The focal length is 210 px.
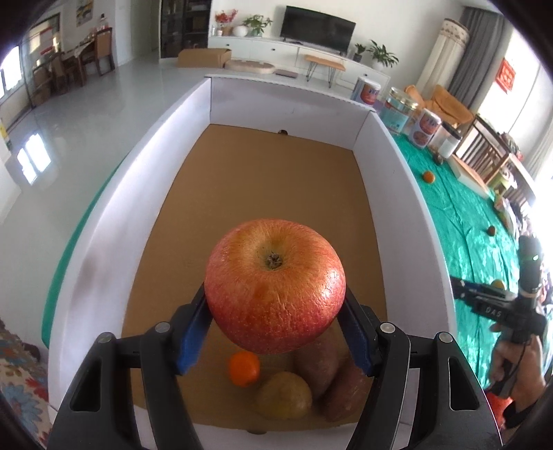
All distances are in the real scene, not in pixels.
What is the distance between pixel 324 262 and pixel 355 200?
252 mm

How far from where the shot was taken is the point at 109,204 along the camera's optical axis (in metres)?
0.137

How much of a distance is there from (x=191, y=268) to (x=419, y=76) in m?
3.310

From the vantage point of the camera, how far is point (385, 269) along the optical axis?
240 mm

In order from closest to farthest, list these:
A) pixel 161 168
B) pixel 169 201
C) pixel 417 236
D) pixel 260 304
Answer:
pixel 260 304 < pixel 417 236 < pixel 161 168 < pixel 169 201

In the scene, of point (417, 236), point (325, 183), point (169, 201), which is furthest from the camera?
point (325, 183)

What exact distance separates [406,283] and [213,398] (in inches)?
8.97

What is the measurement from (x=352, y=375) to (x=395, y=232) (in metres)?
0.172

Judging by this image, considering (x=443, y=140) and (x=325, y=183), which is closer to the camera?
(x=325, y=183)

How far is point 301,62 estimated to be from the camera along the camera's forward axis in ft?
6.645

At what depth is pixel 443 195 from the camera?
394 mm

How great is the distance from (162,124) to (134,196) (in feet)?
0.286

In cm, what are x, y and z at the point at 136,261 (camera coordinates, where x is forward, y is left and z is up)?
(19.6, 15.1, -3.6)

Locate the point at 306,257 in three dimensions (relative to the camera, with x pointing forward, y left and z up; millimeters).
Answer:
(84, -13, -12)

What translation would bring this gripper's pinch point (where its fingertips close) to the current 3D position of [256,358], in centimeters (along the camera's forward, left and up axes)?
(2.4, 1.5, -7.5)

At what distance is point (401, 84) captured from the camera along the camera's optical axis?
77.47 inches

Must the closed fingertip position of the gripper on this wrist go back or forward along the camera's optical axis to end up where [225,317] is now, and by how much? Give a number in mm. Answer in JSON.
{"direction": "back", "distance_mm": 54}

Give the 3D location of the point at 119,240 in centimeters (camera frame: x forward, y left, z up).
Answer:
(16.1, 14.5, -1.1)

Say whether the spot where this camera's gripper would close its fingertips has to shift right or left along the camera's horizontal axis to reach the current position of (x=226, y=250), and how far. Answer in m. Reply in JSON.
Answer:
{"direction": "left", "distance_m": 0.020}

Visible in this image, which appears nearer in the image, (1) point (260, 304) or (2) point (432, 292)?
(1) point (260, 304)

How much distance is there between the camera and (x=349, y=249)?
0.844 ft

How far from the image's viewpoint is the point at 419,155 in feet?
1.550

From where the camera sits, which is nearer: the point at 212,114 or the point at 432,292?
the point at 432,292

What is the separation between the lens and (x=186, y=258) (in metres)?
0.214

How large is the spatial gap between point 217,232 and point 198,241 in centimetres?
2.4

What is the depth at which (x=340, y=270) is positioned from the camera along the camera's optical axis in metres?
0.090

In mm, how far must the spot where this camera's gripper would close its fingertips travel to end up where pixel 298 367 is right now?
92
